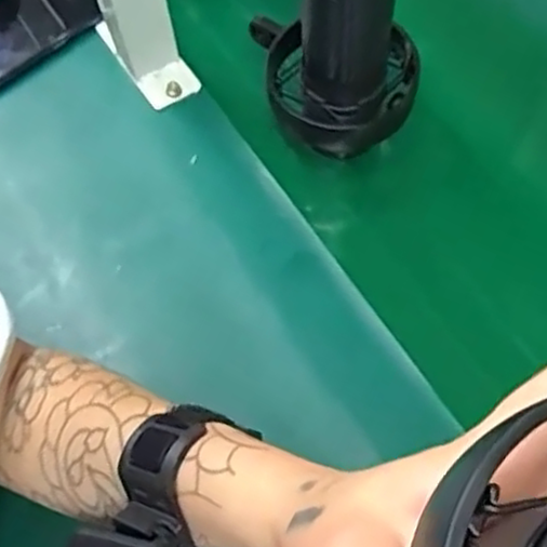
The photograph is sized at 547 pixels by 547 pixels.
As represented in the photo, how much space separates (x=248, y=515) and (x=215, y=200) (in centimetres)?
29.7

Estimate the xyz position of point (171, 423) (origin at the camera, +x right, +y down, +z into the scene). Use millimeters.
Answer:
(-43, 64, 313)

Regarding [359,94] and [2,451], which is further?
[359,94]

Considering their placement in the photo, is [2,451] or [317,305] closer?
[2,451]

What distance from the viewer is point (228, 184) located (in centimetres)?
52.8

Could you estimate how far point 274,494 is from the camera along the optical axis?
262mm

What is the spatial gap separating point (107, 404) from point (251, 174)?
9.11 inches

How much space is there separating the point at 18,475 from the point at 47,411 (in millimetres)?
41

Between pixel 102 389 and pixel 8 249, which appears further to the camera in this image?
pixel 8 249

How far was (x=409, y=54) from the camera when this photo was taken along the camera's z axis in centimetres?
49.7

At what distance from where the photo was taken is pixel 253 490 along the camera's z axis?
0.270m

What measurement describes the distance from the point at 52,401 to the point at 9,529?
12.0cm

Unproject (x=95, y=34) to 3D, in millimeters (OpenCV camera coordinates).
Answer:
(-137, -184, 580)

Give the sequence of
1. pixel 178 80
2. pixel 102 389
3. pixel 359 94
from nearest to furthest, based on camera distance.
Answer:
1. pixel 102 389
2. pixel 359 94
3. pixel 178 80

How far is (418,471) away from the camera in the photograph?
0.217m

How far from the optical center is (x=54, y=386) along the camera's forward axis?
362 mm

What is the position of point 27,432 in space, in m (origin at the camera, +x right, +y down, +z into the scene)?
(-0.120, 0.078, 0.358)

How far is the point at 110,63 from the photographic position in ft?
1.887

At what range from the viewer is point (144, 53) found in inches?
21.15

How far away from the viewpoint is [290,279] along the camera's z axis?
1.626ft

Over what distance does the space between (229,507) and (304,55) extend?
11.98 inches

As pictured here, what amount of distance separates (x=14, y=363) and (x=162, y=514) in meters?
0.128

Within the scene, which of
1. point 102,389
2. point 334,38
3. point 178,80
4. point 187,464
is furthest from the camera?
point 178,80
